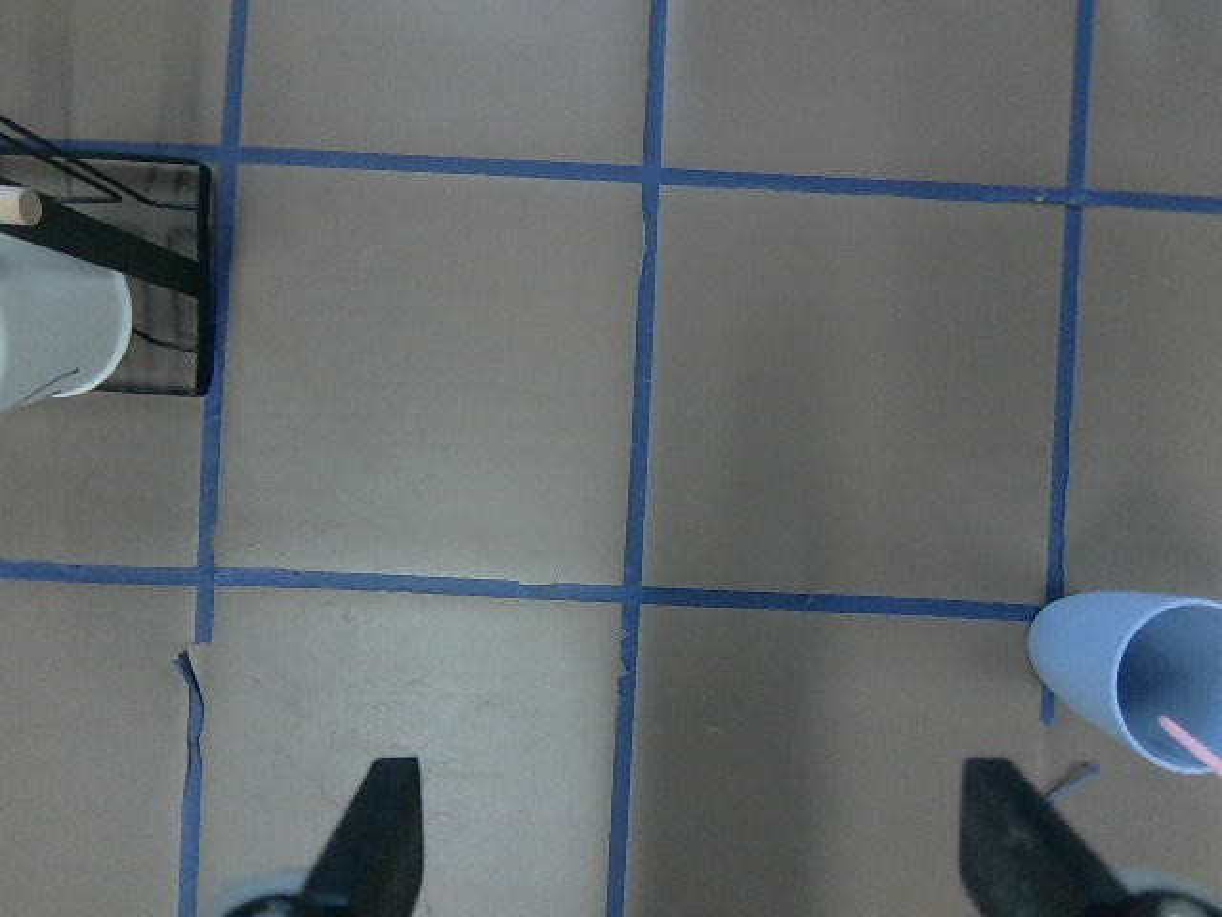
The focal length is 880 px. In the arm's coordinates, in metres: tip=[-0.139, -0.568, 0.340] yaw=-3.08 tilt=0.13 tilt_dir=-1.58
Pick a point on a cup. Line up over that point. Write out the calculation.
Cup: at (1083, 644)
Where the gripper would land: (634, 574)
Gap right in the image ≈ 0.222 m
Gap up in the image ≈ -0.031 m
Image right, in the arm's axes = (cos(yaw), sin(yaw)) = (cos(-3.08), sin(-3.08)) = (-0.998, -0.062)
Image up, in the arm's axes = (-sin(yaw), cos(yaw)) = (0.062, -0.998)
Move = gap right × image right + gap up × image up = 0.222 × (-0.998, -0.062) + (-0.031) × (0.062, -0.998) = (-0.223, 0.017) m
Goal = tip + move = (-0.139, -0.568) + (-0.223, 0.017) = (-0.362, -0.551) m
Length of the move = √((-0.223)² + 0.017²) = 0.224 m
Already lined up (within 0.02 m)? 0.224 ≥ 0.02, so no
